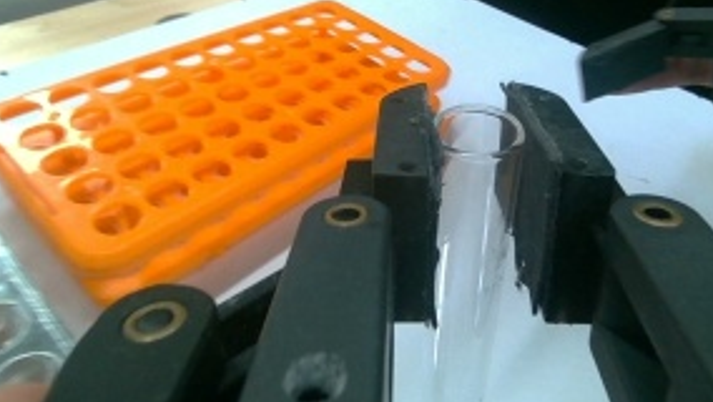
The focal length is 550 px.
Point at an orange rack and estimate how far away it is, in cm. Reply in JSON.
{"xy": [154, 154], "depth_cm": 25.6}
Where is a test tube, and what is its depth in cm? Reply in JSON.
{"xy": [480, 129], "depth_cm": 10.0}
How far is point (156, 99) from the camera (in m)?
0.289
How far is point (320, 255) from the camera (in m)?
0.067
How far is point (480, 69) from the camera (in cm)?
46.9
